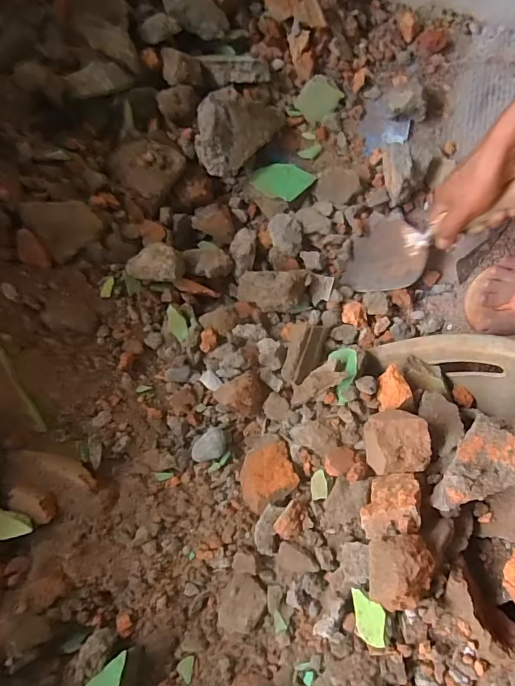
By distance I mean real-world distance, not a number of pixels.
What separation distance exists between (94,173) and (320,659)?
0.574 m

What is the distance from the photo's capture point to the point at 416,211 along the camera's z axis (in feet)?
1.913

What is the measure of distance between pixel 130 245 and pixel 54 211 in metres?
0.079

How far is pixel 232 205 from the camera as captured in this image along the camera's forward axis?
0.618 meters

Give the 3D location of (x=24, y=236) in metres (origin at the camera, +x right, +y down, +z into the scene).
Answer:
(-0.217, -0.104, 0.515)

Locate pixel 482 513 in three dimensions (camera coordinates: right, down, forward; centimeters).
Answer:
(24.2, 18.3, 42.9)

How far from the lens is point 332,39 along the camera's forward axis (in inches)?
23.80

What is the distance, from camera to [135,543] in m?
0.488

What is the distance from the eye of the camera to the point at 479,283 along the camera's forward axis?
0.522 metres

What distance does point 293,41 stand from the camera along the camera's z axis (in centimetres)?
60.7

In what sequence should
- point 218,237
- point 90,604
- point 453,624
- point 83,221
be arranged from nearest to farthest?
point 453,624 < point 90,604 < point 83,221 < point 218,237

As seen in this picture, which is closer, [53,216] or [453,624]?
[453,624]

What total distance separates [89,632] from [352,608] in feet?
0.859

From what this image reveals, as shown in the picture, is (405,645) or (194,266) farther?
(194,266)

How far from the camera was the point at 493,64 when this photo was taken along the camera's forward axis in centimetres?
61.3

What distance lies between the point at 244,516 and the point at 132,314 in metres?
0.260

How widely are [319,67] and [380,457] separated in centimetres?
53.6

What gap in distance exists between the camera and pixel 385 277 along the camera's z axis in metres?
0.554

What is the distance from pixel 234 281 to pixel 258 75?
0.267m

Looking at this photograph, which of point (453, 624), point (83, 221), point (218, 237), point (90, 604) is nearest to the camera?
point (453, 624)

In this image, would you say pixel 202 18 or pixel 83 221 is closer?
pixel 83 221

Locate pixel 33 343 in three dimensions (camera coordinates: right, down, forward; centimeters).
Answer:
(-21.8, 0.3, 53.3)

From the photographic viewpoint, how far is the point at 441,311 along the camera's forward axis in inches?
21.16
